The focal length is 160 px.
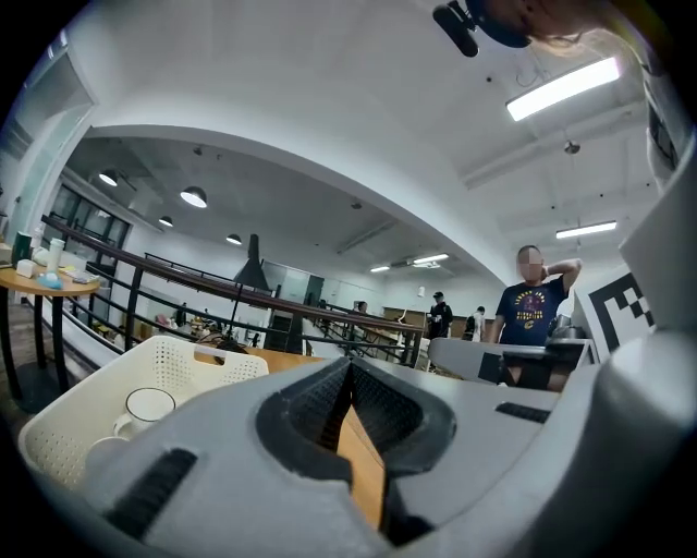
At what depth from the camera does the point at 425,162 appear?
1846mm

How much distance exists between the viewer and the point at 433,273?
5.310m

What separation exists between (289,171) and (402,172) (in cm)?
236.4

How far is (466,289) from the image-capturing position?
13.888 feet

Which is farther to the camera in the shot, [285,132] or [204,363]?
[285,132]

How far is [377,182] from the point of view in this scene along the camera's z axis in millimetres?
1452

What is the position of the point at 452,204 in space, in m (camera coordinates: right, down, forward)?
(1.516, -1.067, 2.023)

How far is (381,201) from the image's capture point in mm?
1531

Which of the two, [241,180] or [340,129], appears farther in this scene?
[241,180]

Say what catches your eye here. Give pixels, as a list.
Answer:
- ceiling lamps (194, 196)

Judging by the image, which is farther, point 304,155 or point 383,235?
point 383,235

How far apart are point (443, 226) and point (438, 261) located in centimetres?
325.7

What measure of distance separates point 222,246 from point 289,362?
6029 mm

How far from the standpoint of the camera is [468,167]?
6.488 ft

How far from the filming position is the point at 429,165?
1.882 metres

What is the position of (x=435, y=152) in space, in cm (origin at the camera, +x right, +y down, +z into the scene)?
(131.2, -189.7, 193.4)

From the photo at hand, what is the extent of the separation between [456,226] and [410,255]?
145.65 inches

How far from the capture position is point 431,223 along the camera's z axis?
172.9 cm
